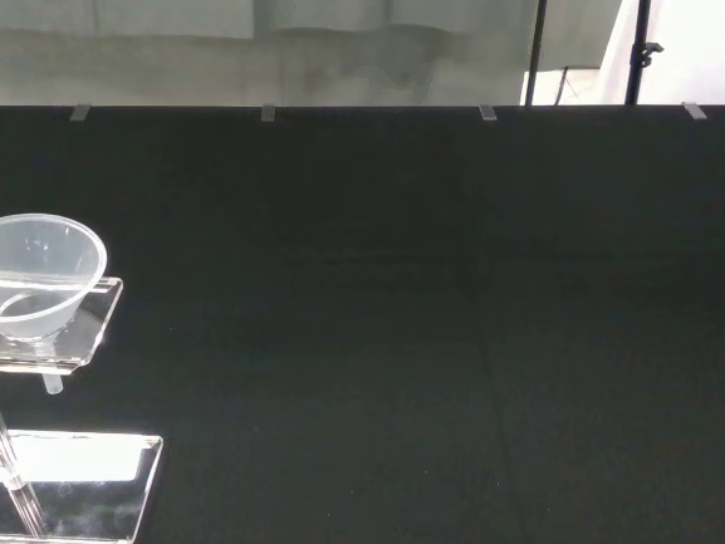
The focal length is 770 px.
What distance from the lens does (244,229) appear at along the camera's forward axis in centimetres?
83.6

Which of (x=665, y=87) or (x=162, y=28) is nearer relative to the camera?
(x=162, y=28)

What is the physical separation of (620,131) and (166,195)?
0.593m

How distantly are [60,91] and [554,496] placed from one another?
3.659ft

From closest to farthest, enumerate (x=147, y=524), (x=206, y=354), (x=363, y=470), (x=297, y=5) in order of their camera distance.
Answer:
(x=147, y=524) → (x=363, y=470) → (x=206, y=354) → (x=297, y=5)

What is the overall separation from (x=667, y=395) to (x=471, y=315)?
184mm

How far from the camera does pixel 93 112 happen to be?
1.031m

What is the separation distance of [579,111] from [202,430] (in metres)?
0.716

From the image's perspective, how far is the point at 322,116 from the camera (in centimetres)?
104.1

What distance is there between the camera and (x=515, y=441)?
621 millimetres

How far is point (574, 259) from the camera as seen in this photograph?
31.95 inches

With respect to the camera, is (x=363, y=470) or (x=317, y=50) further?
(x=317, y=50)

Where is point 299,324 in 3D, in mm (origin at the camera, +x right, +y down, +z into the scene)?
(-59, 50, 719)

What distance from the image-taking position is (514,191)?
908 mm

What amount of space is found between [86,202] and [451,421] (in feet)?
1.614

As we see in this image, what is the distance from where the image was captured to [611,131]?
103.0 centimetres

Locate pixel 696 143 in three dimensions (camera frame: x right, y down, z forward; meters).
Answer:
(0.432, -0.166, 1.009)

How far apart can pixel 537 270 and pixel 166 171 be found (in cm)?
44.9

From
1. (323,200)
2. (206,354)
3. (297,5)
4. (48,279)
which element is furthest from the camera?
(297,5)

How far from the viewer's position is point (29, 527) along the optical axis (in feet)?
1.789

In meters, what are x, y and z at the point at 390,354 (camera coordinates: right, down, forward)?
(0.025, 0.075, 0.692)

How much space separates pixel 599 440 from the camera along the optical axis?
2.051 ft

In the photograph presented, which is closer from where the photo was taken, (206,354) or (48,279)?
(48,279)
